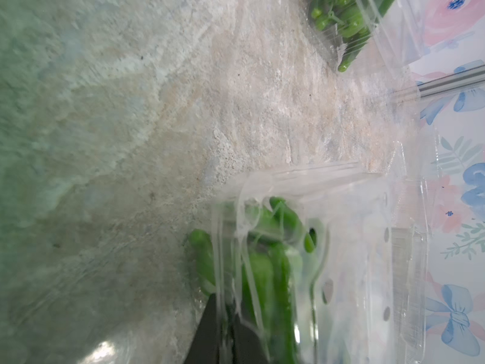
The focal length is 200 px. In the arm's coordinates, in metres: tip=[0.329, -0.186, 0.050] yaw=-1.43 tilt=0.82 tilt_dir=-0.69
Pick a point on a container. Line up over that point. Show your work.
Container: pixel (367, 34)
Spot straight below the gripper: (191, 278)
Gap right in the picture ≈ 0.178 m
Gap up in the picture ≈ 0.198 m
Picture right, in the arm's axes = (cos(yaw), sin(yaw)) = (cos(-1.43), sin(-1.43)) = (0.140, -0.990)
Picture up, in the arm's axes = (-sin(yaw), cos(yaw)) = (0.990, 0.140)
Move = gap right · picture right + gap up · picture up = 0.178 · (0.140, -0.990) + 0.198 · (0.990, 0.140) = (0.221, -0.148) m
New position = tip + move = (0.329, -0.186) + (0.221, -0.148) = (0.550, -0.334) m
Length of the move = √(0.221² + (-0.148)²) = 0.266 m
Already lined up (within 0.02 m)? 0.266 ≥ 0.02, so no
